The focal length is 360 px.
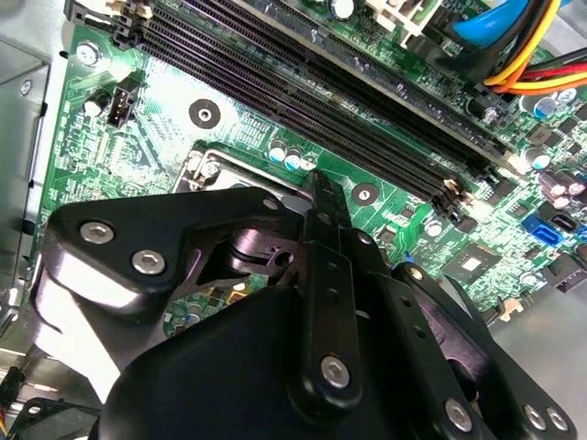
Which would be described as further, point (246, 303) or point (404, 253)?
point (404, 253)

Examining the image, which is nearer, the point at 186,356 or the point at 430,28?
the point at 186,356

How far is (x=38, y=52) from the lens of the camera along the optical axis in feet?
0.438

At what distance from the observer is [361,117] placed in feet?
0.463

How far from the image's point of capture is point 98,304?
0.069 m

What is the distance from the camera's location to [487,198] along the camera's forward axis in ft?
0.521

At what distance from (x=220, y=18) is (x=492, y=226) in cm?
14.6

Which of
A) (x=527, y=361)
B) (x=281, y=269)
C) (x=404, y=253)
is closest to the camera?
(x=281, y=269)

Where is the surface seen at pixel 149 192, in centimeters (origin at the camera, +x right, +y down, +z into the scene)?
(-6.3, -1.1, 15.9)

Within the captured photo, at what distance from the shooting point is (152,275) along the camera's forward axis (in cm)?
7.0

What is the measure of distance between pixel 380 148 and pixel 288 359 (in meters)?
0.095

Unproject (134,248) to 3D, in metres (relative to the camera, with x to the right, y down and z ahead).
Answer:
(-0.032, 0.006, 0.074)

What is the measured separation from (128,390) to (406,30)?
119 mm

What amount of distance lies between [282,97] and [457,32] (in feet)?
0.192

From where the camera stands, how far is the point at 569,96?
13.3cm

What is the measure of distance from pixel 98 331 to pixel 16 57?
0.363ft

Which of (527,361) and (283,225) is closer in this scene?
(283,225)

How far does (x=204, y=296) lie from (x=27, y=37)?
0.445ft

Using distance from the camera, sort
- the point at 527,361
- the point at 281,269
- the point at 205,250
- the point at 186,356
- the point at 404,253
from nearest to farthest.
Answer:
the point at 186,356 < the point at 205,250 < the point at 281,269 < the point at 404,253 < the point at 527,361

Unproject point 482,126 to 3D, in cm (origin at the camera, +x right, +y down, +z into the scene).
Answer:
(7.5, -3.6, 14.1)

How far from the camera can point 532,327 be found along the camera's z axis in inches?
8.09

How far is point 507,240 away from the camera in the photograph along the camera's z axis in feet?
0.575

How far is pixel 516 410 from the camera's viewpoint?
82 mm
